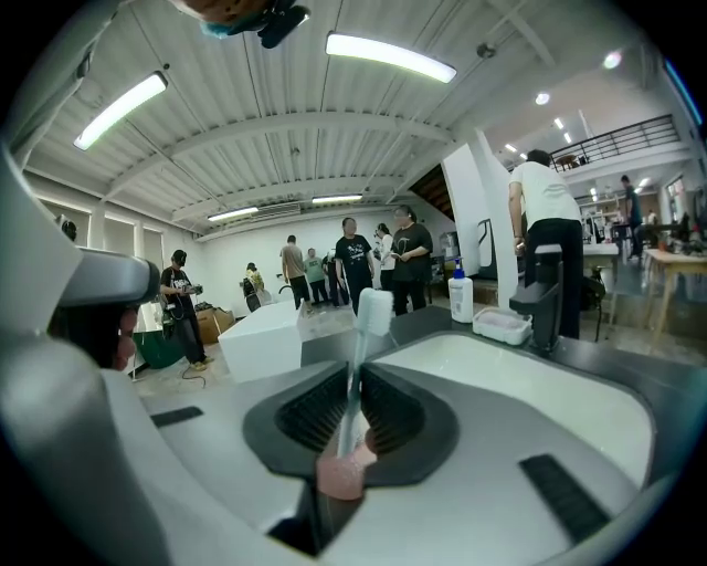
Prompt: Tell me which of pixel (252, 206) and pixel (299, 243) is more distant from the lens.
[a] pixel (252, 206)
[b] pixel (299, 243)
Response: [b] pixel (299, 243)

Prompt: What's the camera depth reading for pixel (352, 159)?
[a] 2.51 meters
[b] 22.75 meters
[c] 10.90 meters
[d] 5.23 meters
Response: [a] 2.51 meters

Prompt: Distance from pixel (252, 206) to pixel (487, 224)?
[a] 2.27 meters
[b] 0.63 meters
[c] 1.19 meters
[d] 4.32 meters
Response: [d] 4.32 meters

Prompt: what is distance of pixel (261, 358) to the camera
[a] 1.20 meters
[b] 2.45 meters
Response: [a] 1.20 meters

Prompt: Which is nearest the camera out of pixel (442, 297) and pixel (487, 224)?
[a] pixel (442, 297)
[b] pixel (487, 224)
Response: [b] pixel (487, 224)

